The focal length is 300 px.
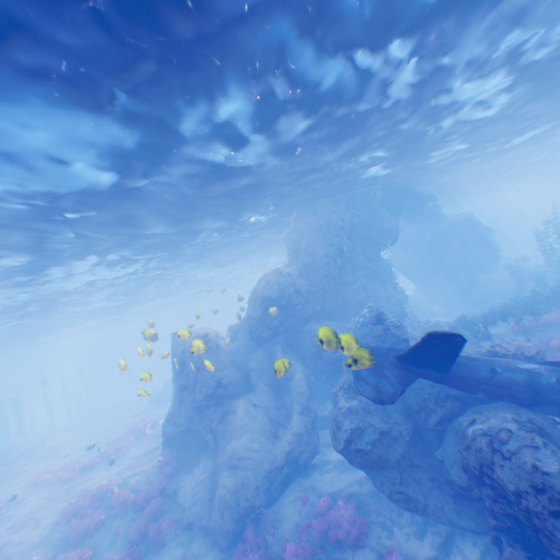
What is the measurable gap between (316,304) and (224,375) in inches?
270

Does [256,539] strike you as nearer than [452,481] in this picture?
No

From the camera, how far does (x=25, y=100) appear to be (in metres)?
6.99

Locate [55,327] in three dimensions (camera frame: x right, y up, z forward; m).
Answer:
(-28.50, -5.97, 37.87)

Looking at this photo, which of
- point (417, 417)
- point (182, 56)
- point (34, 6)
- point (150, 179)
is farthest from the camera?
point (150, 179)

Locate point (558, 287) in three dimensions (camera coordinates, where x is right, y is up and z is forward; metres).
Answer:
(17.20, -0.43, 18.47)

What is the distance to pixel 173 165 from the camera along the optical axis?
11.5m

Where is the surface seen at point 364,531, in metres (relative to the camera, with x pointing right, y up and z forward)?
(2.82, -8.36, 10.09)

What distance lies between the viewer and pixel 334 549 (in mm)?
10181

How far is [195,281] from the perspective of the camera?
122 ft

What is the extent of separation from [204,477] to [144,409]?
2530 centimetres

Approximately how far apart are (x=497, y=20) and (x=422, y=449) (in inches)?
560

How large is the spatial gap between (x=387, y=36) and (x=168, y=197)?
1035cm

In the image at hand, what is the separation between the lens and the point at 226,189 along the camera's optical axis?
14.9 metres

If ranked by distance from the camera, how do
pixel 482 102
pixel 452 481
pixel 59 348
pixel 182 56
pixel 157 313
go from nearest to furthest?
1. pixel 182 56
2. pixel 452 481
3. pixel 482 102
4. pixel 157 313
5. pixel 59 348

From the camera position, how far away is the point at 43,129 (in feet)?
26.2

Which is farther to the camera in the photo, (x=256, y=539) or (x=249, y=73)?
(x=256, y=539)

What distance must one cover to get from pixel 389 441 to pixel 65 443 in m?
34.0

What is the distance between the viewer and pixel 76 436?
32.0 metres

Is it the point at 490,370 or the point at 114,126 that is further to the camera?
the point at 490,370

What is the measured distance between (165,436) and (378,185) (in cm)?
2159

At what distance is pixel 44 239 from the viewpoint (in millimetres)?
14021

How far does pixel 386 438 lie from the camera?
10.00m
